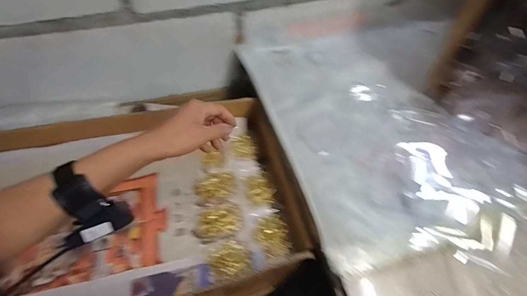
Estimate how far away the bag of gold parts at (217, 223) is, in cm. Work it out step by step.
Edge pixels: (192, 229), (242, 216)
Real span ≈ 8.4 cm
Apparent span = sqrt((242 - 192)^2 + (229 - 216)^2) = 52 px
Focal length ≈ 310 px
Depth = focal length * real span / apparent span = 310 * 8.4 / 52 = 50.1 cm
